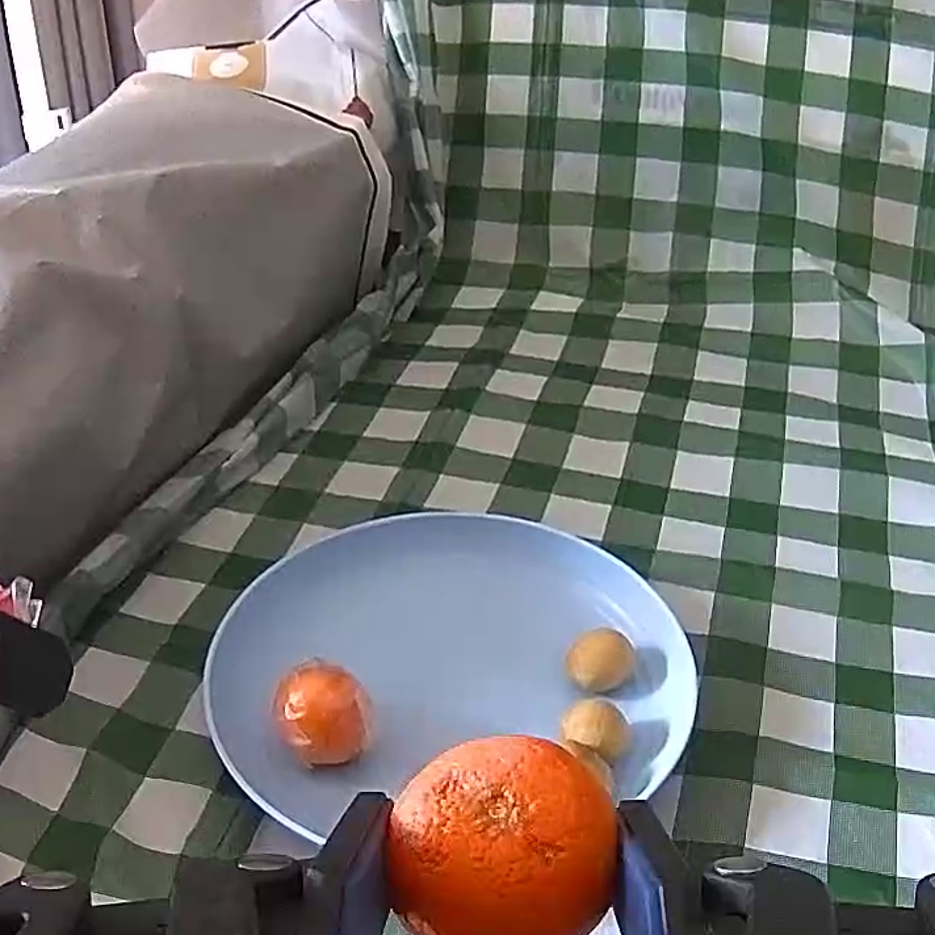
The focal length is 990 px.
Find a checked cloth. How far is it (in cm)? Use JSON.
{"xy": [905, 175], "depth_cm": 61.0}
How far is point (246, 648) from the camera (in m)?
0.398
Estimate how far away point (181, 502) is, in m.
0.474
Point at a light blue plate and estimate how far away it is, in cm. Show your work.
Position in the image: (452, 613)
Opposite edges: (204, 698), (685, 635)
Size in pixels = sqrt((685 - 204)^2 + (698 - 635)^2) = 485 px
True size ≈ 19.6 cm
Depth = focal length * true size / size in pixels = 990 * 19.6 / 485 = 40.0 cm
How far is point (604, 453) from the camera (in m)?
0.548
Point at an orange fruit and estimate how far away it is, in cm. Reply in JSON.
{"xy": [503, 833], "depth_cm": 12.4}
